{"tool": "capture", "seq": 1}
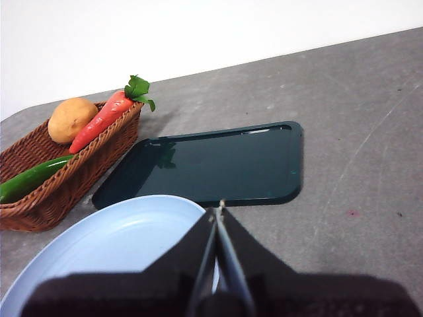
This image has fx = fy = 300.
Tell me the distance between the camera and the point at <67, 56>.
805 millimeters

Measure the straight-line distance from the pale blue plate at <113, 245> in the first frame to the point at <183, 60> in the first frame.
554 millimeters

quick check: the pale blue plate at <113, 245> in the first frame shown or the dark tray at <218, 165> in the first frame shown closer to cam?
The pale blue plate

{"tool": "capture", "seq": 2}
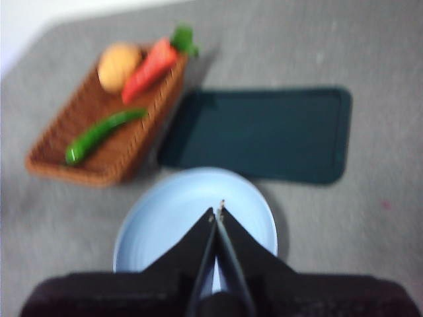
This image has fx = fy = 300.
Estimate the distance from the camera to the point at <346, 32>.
488 millimeters

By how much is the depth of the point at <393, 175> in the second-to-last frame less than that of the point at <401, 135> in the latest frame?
72 millimeters

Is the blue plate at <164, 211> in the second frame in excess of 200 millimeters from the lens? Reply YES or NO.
YES

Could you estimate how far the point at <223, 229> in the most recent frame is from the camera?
106 millimeters

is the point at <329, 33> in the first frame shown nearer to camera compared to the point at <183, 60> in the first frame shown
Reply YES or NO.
YES

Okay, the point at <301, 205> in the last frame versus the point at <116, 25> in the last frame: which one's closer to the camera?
The point at <301, 205> in the last frame

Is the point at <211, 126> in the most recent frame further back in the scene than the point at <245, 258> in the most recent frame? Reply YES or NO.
YES

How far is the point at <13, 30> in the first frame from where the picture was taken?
783 millimeters

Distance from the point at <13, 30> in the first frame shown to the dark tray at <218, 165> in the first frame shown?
758 millimeters

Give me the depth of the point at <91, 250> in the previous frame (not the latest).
306 millimeters

